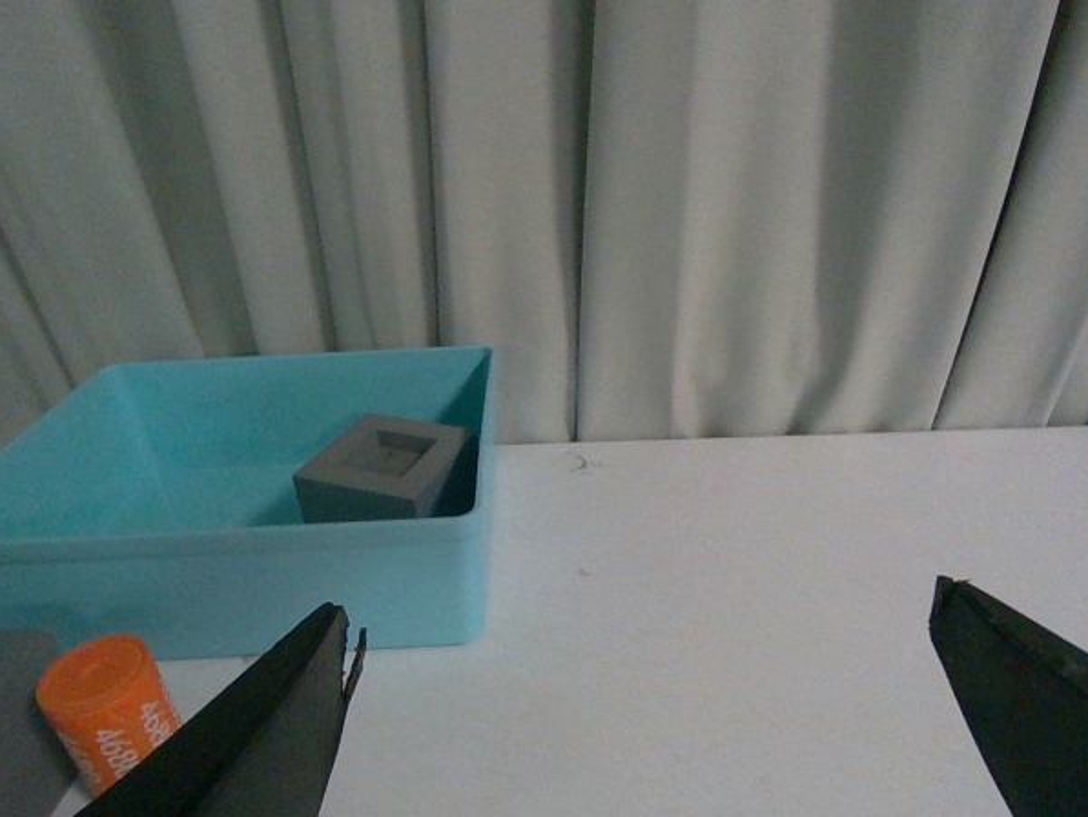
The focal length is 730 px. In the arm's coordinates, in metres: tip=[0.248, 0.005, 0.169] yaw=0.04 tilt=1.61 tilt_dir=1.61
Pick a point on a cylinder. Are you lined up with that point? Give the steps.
Cylinder: at (113, 713)
Where the gripper would land if lowered straight down: below the image
Offset right in the image ≈ -0.207 m
Offset up in the image ≈ 0.146 m
Image right, in the arm's axes = (cos(yaw), sin(yaw)) = (cos(0.04), sin(0.04)) = (0.999, 0.040)
Image up, in the arm's axes = (-sin(yaw), cos(yaw)) = (-0.040, 0.999)
Move = offset right × image right + offset up × image up = -0.207 × (0.999, 0.040) + 0.146 × (-0.040, 0.999) = (-0.213, 0.138) m
New position = tip + move = (0.248, 0.005) + (-0.213, 0.138) = (0.035, 0.143) m
Length of the move = √((-0.213)² + 0.138²) = 0.254 m
Lined up (within 0.02 m)? 0.254 ≥ 0.02, so no
